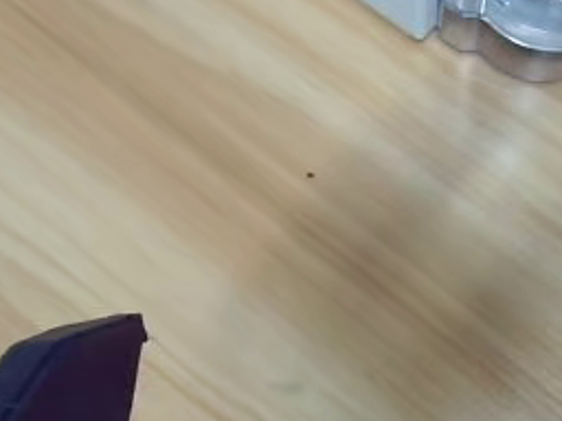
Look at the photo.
lens-to-point (130, 281) distance (centimeters)	30
point (420, 150) camera distance (centimeters)	28
point (521, 121) observed depth (centimeters)	28
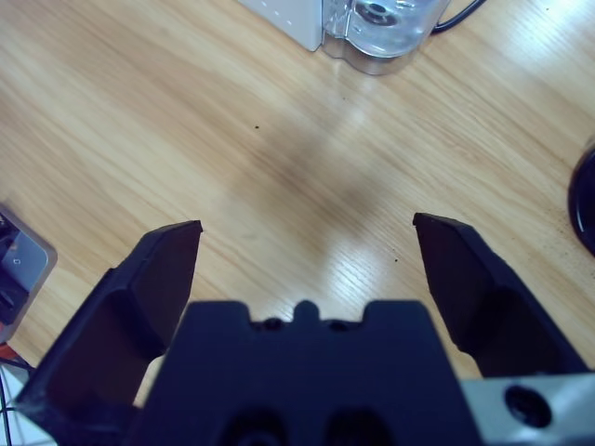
lens-to-point (139, 50) distance (centimeters)	23
point (401, 201) camera distance (centimeters)	23
point (582, 133) observed depth (centimeters)	22
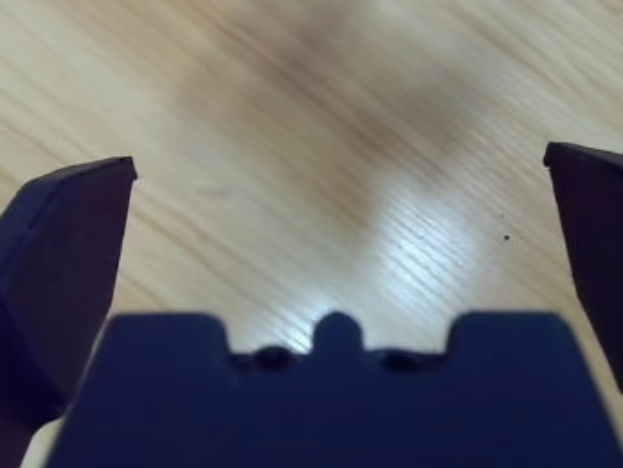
lens-to-point (587, 44) distance (centimeters)	21
point (306, 51) camera distance (centimeters)	22
point (74, 29) observed depth (centimeters)	22
